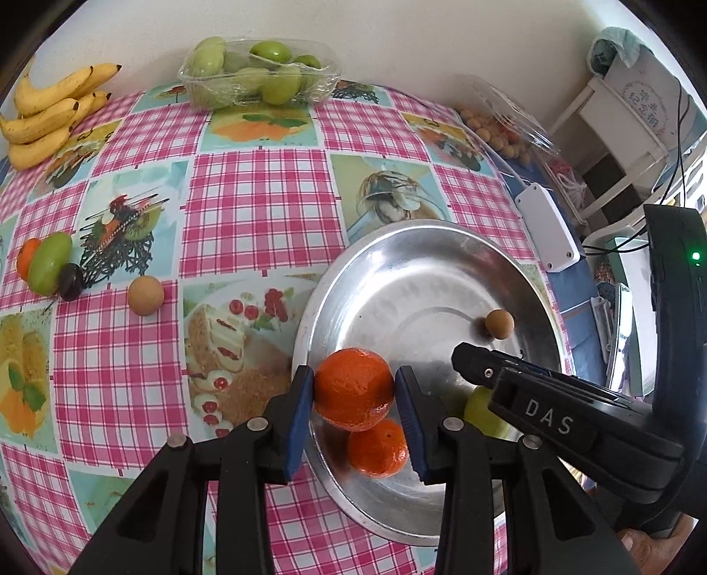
Looking at the spot at pixel column 528, row 204 and the spot at pixel column 147, row 277, the one further back is the spot at pixel column 528, row 204.
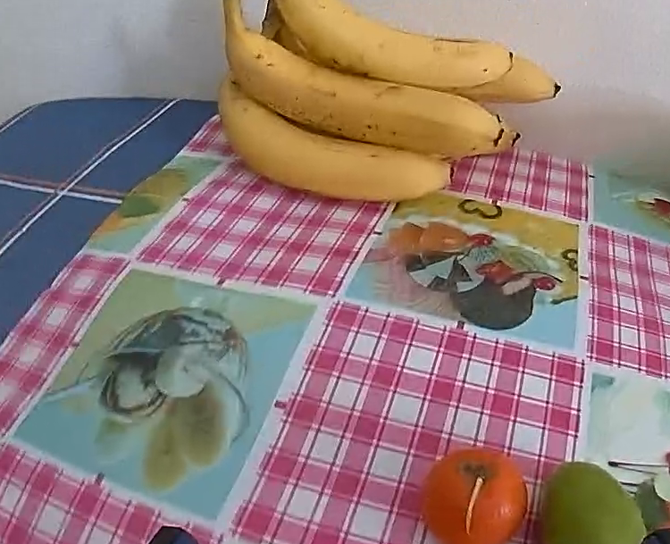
Looking at the spot at pixel column 192, row 175 and the spot at pixel column 135, row 4, the one further back is the spot at pixel column 135, row 4.
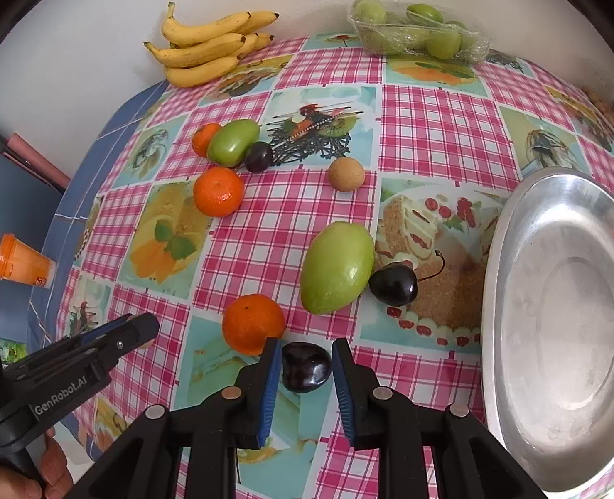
Looking at the spot at pixel column 237, row 355 and the spot at pixel column 293, row 176, the one further back is the spot at pixel column 293, row 176.
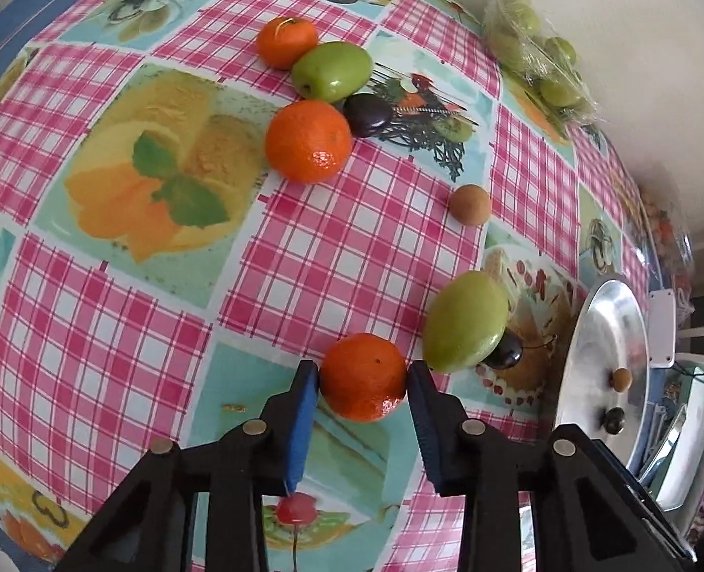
Looking at the spot at pixel column 522, row 66 and the spot at pixel column 460, row 497, the one further back is the spot at pixel column 522, row 66.
